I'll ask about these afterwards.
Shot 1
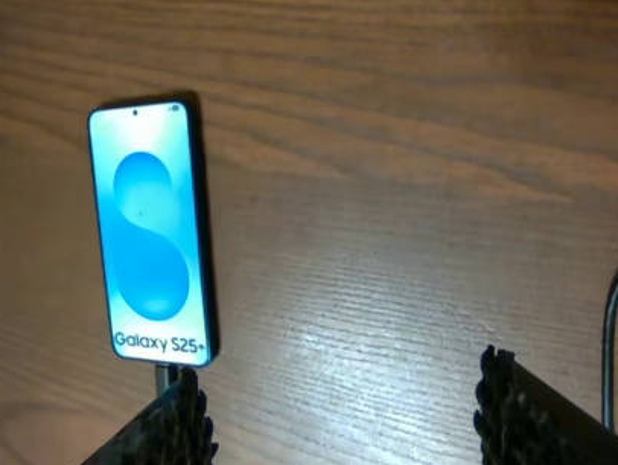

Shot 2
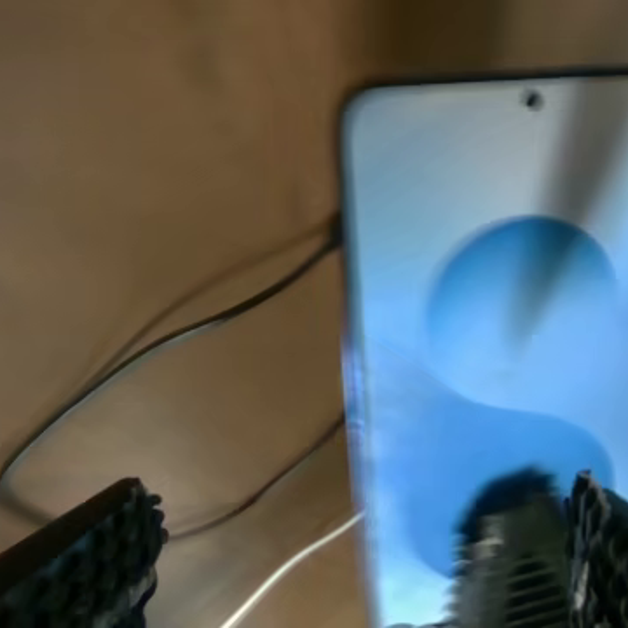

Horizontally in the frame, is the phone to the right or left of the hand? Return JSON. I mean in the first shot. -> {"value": "left"}
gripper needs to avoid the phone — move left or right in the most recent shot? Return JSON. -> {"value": "left"}
